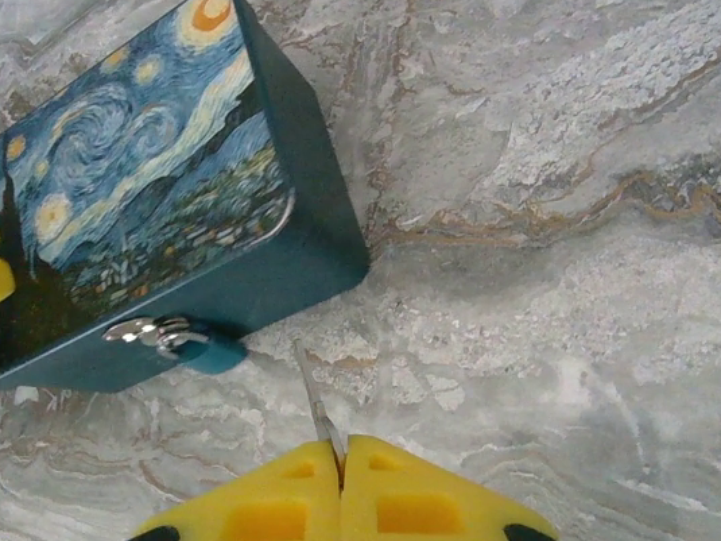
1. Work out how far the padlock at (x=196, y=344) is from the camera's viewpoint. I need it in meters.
0.227 m
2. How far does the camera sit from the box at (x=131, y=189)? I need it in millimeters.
206 mm
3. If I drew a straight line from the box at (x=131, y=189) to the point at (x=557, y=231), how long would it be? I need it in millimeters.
170 mm
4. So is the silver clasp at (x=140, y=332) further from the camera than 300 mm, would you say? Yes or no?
no
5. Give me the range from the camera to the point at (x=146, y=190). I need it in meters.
0.203 m
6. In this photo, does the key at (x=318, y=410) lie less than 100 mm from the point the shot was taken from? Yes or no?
no
